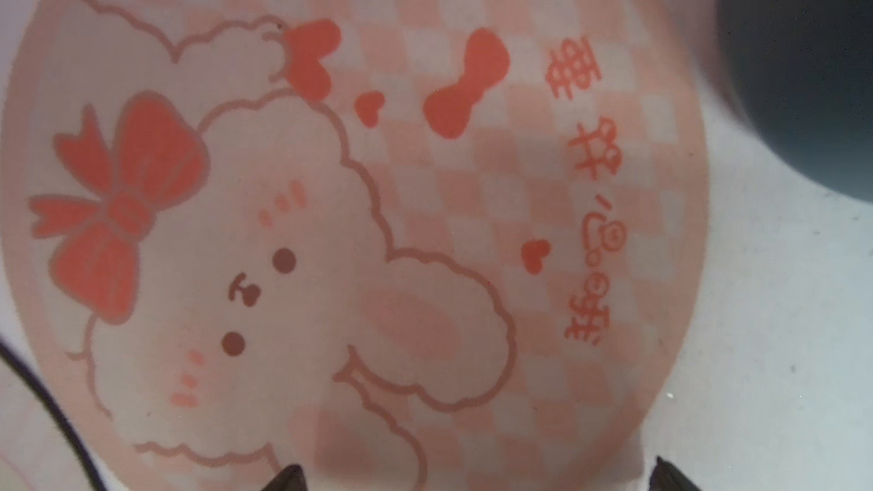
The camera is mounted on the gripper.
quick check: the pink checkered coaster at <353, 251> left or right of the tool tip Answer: Left.
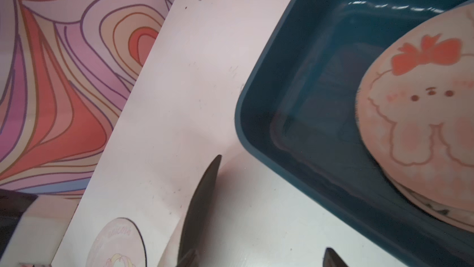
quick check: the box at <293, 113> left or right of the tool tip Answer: Right.
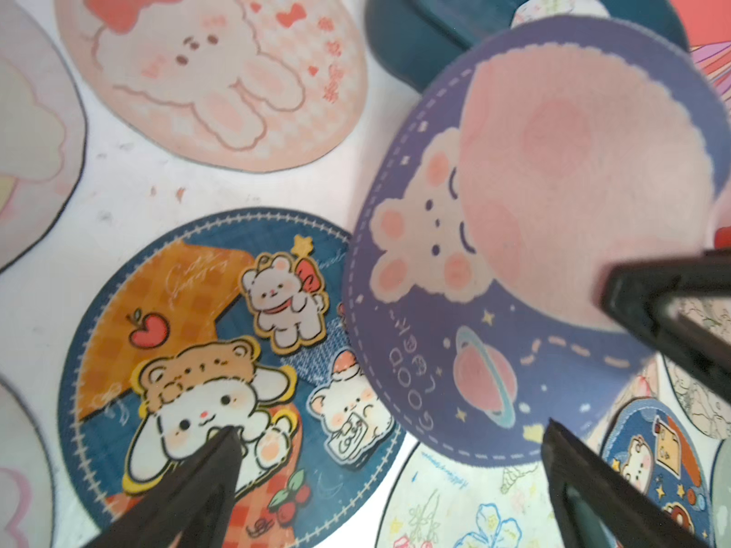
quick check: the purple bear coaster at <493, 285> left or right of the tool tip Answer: Right.
